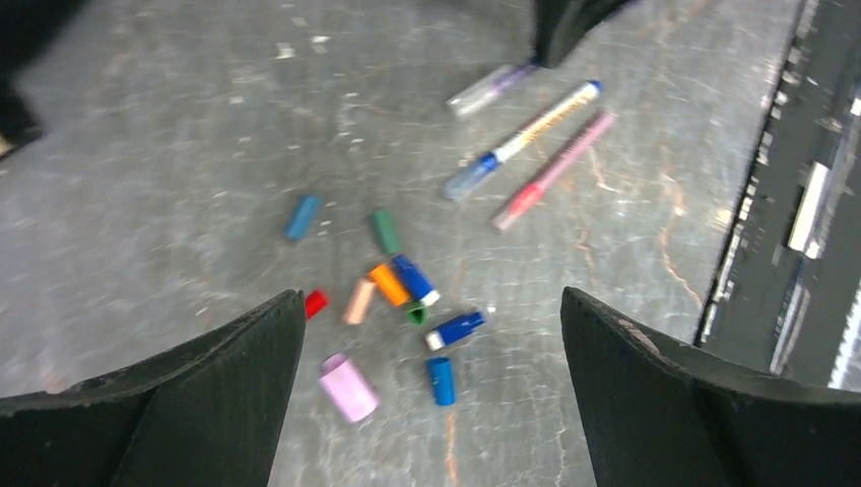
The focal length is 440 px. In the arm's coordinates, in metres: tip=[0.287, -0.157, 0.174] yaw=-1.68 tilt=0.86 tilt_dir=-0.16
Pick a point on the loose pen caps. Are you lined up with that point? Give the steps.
Loose pen caps: pixel (391, 285)
Spot straight below the gripper: (421, 265)
Gap right in the picture: about -0.021 m
Gap up in the picture: about -0.012 m
Picture right, in the arm's axes = (cos(yaw), sin(yaw)) = (cos(-1.68), sin(-1.68)) = (-0.109, -0.994)
Picture up, in the arm's axes = (-sin(yaw), cos(yaw)) = (0.994, -0.109)
Move = gap right * picture right + gap up * picture up = -0.021 * (-0.109, -0.994) + (-0.012) * (0.994, -0.109) = (-0.010, 0.022) m
New position = tip + move = (0.287, -0.157) + (-0.010, 0.022) = (0.277, -0.135) m
Distance to move = sqrt((-0.010)^2 + 0.022^2) = 0.024 m
Lined up (within 0.02 m)? 0.024 >= 0.02, so no
